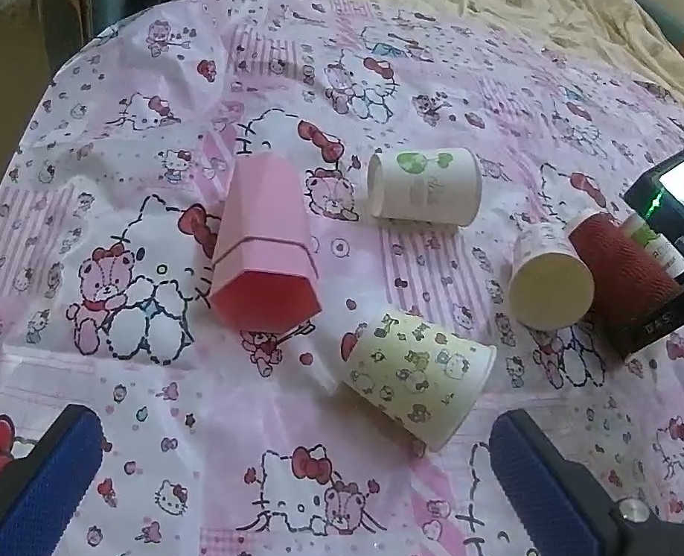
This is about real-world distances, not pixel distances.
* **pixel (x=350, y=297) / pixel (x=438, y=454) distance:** 5 inches
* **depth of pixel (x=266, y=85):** 18 inches
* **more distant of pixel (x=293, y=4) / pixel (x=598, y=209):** pixel (x=293, y=4)
